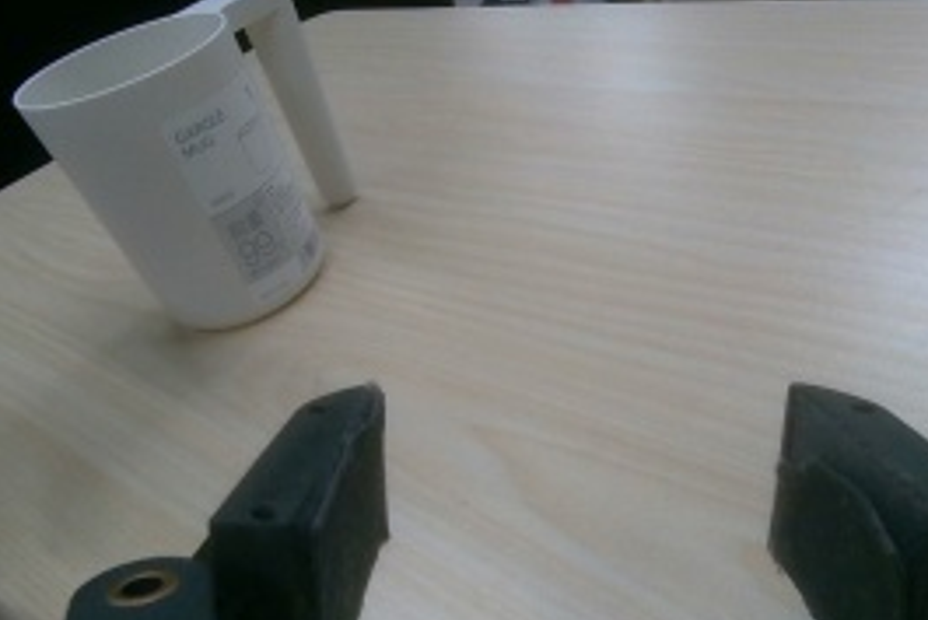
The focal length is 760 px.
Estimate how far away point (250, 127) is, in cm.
26.2
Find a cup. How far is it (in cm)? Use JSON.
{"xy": [141, 110], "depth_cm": 23.5}
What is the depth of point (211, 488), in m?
0.234
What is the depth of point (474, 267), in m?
0.290
